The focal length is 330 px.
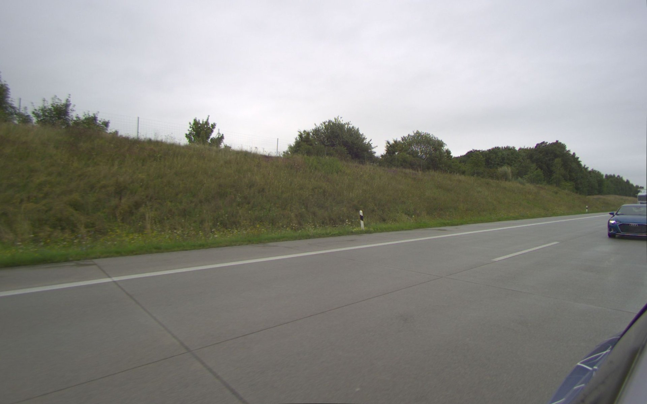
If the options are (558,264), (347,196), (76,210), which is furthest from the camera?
(347,196)

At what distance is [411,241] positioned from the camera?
1210 centimetres

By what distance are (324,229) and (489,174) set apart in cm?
5151

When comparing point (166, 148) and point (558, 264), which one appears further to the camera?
point (166, 148)

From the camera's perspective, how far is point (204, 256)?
28.9ft

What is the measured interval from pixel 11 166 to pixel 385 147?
36797 mm

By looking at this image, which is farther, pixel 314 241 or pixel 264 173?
pixel 264 173

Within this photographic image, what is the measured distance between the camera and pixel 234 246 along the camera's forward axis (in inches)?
414

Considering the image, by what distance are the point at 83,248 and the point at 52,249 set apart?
64 cm

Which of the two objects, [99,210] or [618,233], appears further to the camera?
[618,233]

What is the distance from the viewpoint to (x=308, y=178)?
80.5ft

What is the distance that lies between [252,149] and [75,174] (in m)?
13.1

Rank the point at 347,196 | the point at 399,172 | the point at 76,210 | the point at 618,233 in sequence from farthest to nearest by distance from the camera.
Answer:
1. the point at 399,172
2. the point at 347,196
3. the point at 618,233
4. the point at 76,210

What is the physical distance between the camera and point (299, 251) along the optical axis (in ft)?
31.2

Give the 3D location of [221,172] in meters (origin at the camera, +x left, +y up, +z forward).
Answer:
(5.65, 1.44, 19.35)

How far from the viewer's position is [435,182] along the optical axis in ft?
123

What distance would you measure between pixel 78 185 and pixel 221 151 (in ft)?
34.6

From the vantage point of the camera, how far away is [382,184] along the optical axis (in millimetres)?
28407

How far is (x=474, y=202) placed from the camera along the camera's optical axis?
34.8 m

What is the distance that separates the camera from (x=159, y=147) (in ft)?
65.8

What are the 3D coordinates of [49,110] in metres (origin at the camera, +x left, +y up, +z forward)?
(20.44, 6.37, 25.30)

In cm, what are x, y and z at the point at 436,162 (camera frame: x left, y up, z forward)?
(-1772, 522, 5068)

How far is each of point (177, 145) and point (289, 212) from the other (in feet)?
31.2
